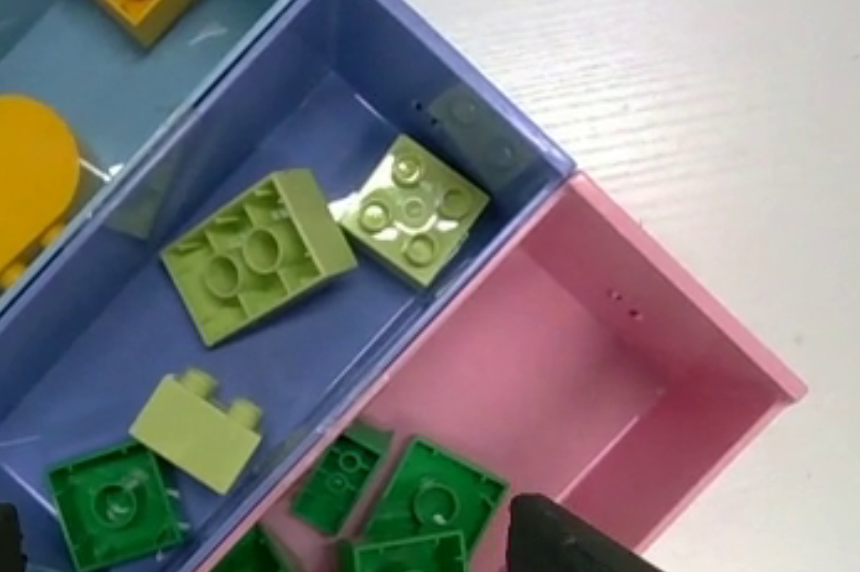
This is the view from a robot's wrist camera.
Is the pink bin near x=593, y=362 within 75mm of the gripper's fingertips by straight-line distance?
No

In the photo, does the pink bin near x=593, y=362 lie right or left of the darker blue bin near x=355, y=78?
Right

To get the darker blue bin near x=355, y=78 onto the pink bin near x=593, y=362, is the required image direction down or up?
Down

